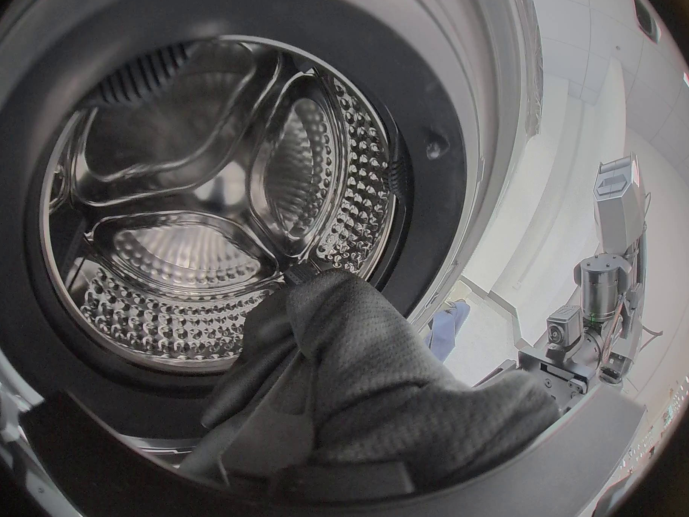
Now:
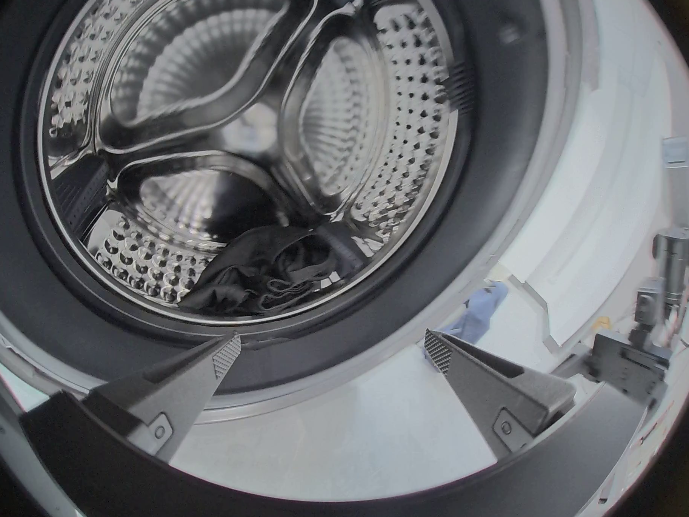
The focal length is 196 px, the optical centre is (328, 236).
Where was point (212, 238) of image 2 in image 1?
[186, 285]
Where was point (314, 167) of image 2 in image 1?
[279, 215]
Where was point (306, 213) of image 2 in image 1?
[273, 256]
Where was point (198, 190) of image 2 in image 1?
[171, 241]
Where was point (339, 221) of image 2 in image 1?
[305, 262]
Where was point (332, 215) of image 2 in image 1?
[298, 256]
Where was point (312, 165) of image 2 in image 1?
[277, 214]
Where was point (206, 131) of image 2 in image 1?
[179, 191]
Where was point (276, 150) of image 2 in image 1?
[244, 204]
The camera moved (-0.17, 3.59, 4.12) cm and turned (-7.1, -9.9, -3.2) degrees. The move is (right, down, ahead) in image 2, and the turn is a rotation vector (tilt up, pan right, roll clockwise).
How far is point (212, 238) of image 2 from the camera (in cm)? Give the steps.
Match in image 1: (186, 285)
Lens distortion: too large to triangulate
Depth by eye ≈ 33.7 cm
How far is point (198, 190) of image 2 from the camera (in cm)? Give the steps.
Match in image 1: (171, 241)
Lens distortion: too large to triangulate
Depth by eye ≈ 29.0 cm
